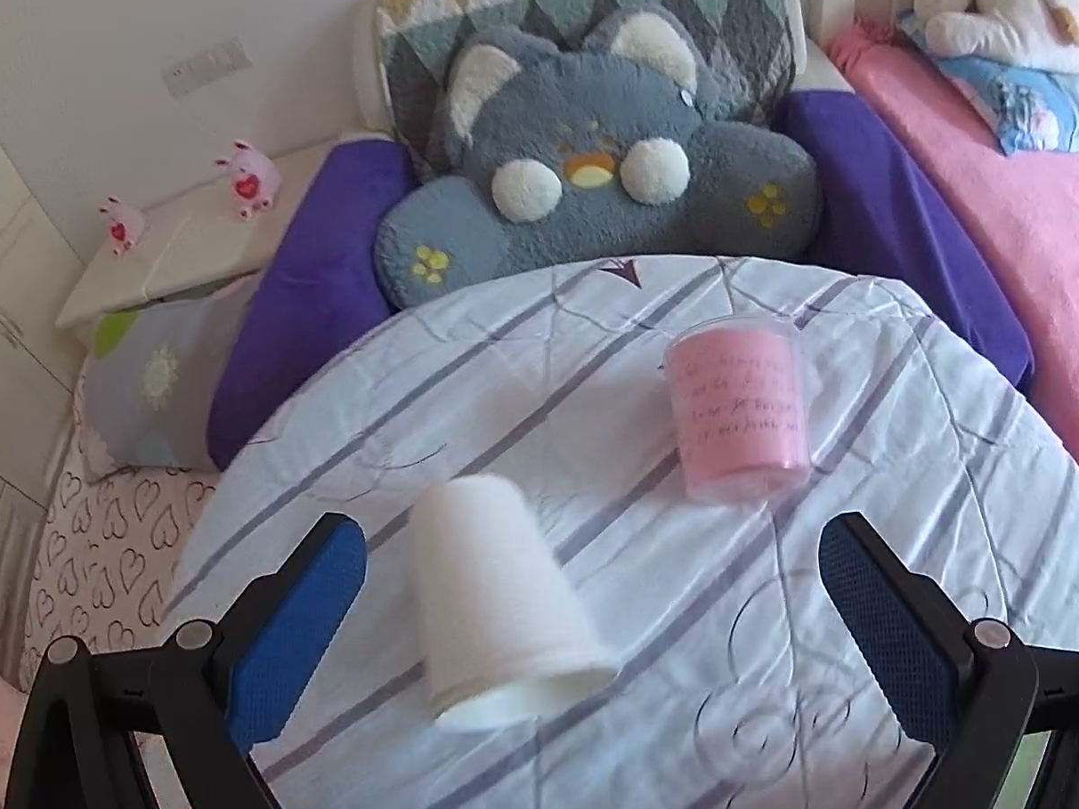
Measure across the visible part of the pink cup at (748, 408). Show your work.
Physical size ~ 5.8 cm
Opposite edges: (673, 422), (803, 399)
Apparent size = sqrt((803 - 673)**2 + (422 - 399)**2) = 132 px
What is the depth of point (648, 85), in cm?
70.1
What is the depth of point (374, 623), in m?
0.23
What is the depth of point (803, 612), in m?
0.21
